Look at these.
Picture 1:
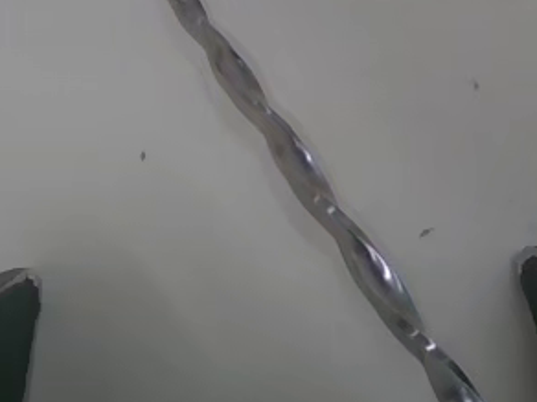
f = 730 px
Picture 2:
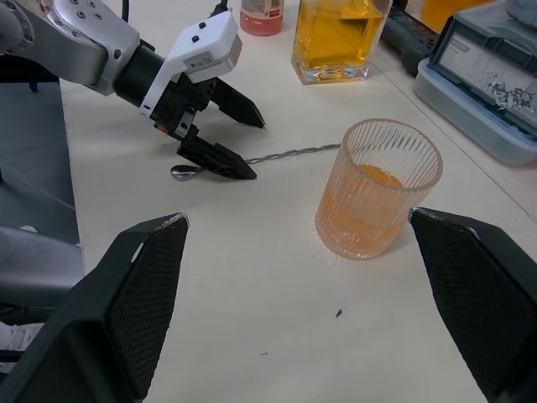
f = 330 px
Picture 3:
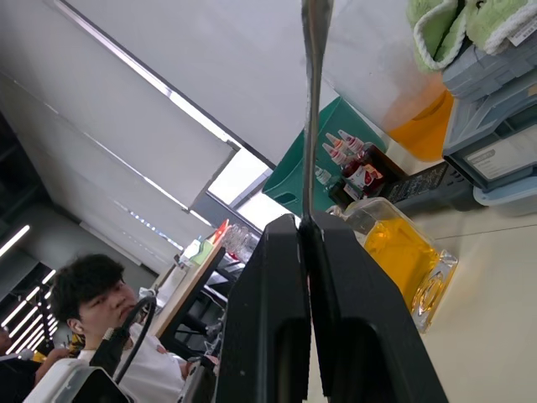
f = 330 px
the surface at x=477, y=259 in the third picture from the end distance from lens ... 102mm
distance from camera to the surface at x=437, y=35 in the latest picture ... 318mm
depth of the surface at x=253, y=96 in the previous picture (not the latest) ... 384mm
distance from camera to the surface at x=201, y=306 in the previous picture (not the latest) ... 235mm
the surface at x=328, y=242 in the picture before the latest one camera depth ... 271mm
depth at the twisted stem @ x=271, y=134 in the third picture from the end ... 112mm
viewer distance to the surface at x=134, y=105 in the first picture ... 114mm
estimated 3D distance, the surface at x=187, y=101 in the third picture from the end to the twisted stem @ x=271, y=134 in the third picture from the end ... 15mm
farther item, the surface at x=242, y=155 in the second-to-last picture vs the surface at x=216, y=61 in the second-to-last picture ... the surface at x=242, y=155 in the second-to-last picture
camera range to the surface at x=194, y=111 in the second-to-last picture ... 275mm
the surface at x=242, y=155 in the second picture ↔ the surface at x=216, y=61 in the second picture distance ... 107mm
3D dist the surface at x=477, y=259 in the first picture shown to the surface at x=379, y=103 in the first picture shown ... 29mm
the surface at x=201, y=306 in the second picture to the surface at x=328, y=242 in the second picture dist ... 111mm
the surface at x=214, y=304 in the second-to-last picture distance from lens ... 236mm
